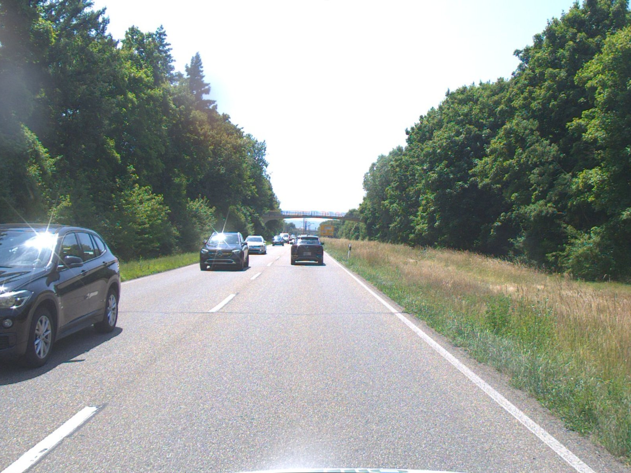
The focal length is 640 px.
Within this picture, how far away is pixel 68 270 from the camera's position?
343 inches

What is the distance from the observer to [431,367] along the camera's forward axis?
24.6ft

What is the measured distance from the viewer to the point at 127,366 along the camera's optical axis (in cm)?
751

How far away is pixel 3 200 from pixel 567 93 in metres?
31.4

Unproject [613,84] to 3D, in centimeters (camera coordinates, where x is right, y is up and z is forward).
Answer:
(1549, 753, 3292)

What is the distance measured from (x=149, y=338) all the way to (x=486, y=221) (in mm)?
50475

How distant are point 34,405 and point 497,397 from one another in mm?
4356

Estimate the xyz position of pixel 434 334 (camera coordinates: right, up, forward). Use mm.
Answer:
(1878, -1479, 10066)

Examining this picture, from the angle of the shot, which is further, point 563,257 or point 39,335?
point 563,257

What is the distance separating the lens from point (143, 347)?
8.75 metres

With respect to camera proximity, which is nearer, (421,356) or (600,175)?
(421,356)

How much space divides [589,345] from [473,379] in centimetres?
310

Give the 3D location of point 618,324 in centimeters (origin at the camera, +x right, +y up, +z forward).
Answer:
(412, -113, 859)

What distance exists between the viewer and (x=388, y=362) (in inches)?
303

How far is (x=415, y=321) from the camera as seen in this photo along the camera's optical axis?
1145 centimetres

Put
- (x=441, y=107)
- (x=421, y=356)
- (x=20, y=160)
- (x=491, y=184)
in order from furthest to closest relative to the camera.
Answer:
(x=441, y=107)
(x=491, y=184)
(x=20, y=160)
(x=421, y=356)

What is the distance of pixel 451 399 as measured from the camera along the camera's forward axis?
237 inches

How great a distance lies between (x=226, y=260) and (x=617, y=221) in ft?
66.9

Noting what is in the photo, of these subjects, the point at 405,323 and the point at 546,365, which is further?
the point at 405,323

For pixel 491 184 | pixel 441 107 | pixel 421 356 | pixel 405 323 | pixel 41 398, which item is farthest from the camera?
pixel 441 107

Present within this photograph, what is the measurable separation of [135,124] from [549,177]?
1110 inches

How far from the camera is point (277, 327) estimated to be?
10846 mm

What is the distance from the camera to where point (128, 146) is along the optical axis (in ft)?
146
